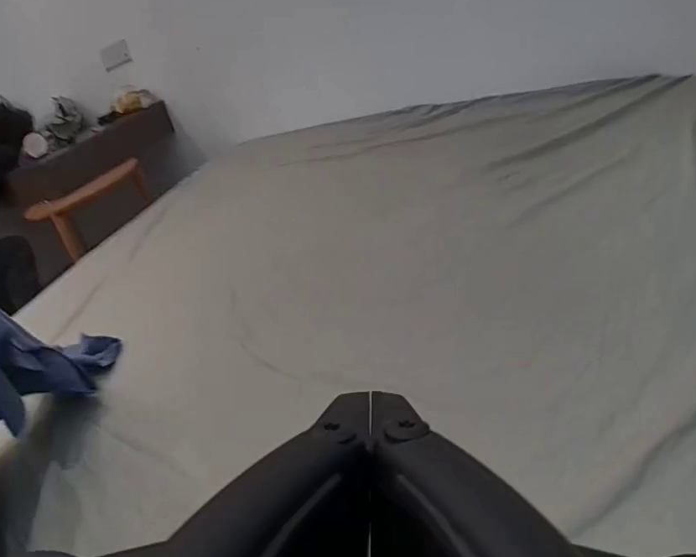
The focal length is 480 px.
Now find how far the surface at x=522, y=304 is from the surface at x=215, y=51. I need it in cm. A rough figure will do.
~143 cm
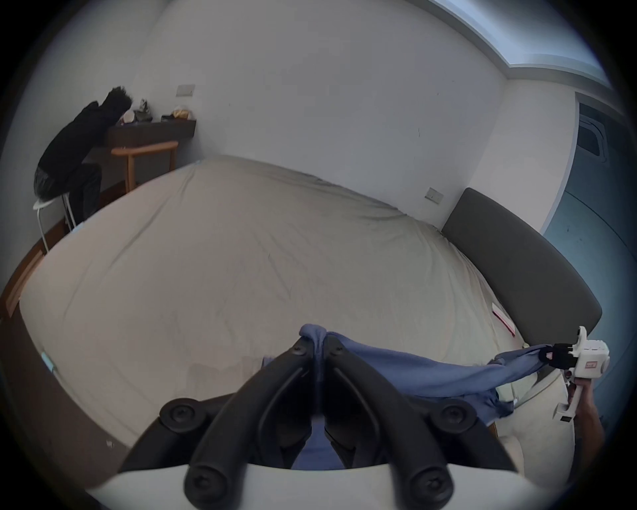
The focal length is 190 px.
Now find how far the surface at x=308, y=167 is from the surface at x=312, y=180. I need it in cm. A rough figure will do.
~15 cm
